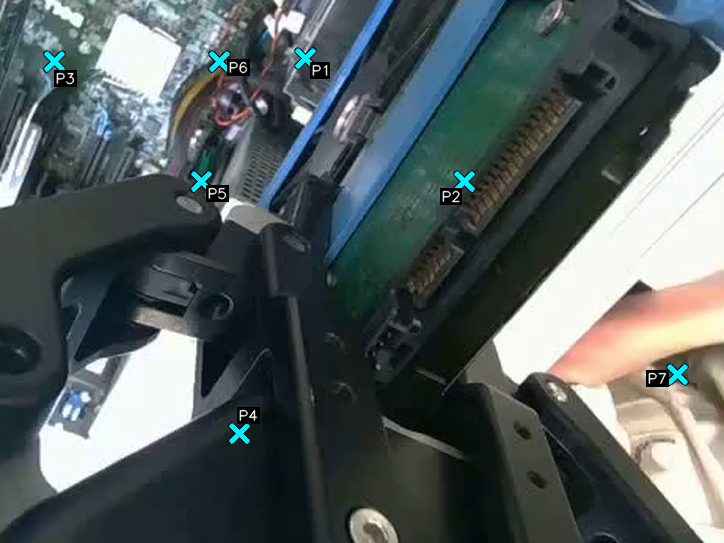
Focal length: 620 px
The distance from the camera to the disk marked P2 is 0.106 metres.
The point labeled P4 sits 0.078 metres from the camera.
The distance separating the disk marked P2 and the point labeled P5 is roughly 0.354 metres.
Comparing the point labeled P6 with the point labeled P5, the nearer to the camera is the point labeled P6.
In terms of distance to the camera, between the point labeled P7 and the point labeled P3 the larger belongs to the point labeled P7.
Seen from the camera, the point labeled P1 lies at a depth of 0.298 metres.
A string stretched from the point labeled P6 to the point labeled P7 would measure 0.723 metres.
